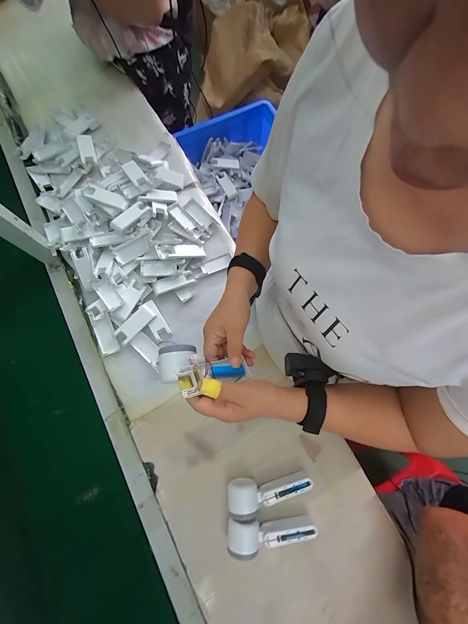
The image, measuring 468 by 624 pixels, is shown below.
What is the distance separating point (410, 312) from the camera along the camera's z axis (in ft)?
0.663

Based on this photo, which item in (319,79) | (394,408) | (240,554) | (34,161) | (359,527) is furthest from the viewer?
(34,161)

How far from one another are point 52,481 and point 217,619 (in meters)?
0.408

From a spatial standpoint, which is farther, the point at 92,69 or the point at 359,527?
the point at 92,69

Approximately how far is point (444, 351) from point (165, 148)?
845mm

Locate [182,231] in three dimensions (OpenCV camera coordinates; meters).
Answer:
(-0.133, -0.210, 0.667)

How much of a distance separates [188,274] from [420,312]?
1.743ft

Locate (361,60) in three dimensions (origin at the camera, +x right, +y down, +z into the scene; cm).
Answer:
(9.6, -19.0, 19.3)

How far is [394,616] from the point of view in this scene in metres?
0.478

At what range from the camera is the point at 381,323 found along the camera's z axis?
0.723 feet

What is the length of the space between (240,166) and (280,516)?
1016mm

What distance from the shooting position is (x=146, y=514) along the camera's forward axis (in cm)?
50.9

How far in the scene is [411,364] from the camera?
0.220 metres

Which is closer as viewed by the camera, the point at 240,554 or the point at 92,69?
the point at 240,554

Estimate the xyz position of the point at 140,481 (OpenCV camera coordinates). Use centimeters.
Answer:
(-19.3, 34.9, 52.6)

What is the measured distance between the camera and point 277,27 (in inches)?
50.69

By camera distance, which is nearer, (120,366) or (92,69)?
(120,366)

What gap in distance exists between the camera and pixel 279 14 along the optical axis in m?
1.280

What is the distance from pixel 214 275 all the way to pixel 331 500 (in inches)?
21.90

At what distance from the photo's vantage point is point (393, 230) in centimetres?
19.4

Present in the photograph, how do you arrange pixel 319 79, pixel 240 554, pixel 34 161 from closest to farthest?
pixel 319 79 → pixel 240 554 → pixel 34 161

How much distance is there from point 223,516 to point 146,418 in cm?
24.9

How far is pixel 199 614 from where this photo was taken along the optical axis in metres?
0.468
